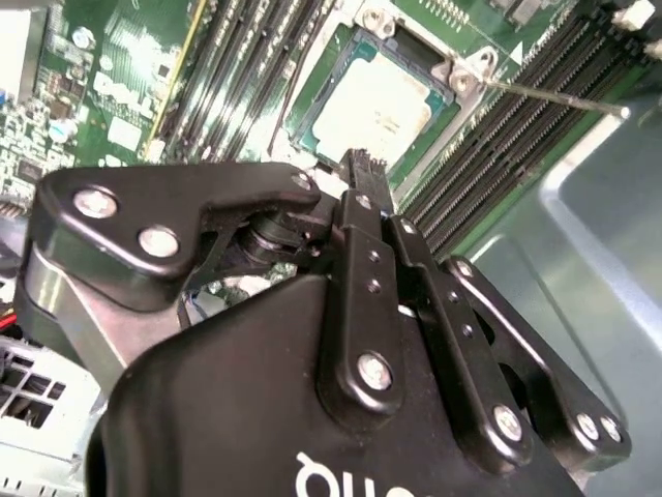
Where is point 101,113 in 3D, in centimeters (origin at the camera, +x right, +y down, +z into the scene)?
(-10.6, -6.2, 18.9)

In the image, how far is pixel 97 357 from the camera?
0.220 ft

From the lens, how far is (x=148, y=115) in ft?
0.624

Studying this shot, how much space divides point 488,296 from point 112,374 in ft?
0.322

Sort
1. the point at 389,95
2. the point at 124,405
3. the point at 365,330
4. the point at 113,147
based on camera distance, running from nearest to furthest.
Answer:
the point at 124,405 < the point at 365,330 < the point at 389,95 < the point at 113,147

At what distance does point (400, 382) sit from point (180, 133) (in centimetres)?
16.3

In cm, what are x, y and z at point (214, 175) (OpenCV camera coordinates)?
(-2.8, -1.7, 10.0)

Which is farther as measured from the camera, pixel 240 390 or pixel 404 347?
pixel 404 347

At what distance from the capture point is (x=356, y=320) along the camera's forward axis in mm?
76

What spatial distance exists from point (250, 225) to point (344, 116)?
9.0 centimetres

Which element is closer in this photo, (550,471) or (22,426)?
(550,471)

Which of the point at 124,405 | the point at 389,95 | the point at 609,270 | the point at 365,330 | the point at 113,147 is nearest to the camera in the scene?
the point at 124,405

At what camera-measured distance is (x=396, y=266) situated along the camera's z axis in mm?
116

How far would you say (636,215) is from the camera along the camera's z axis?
0.159 meters

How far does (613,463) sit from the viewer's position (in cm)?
9.0

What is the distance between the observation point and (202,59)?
0.566 feet

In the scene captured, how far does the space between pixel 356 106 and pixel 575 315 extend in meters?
0.124

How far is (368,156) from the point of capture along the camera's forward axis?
18.2 centimetres

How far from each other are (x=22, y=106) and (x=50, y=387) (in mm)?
151

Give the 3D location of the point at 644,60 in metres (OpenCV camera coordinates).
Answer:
(0.127, -0.075, 0.162)

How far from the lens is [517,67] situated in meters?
0.177

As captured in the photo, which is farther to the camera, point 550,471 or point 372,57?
point 372,57

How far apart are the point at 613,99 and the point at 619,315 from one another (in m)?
0.102
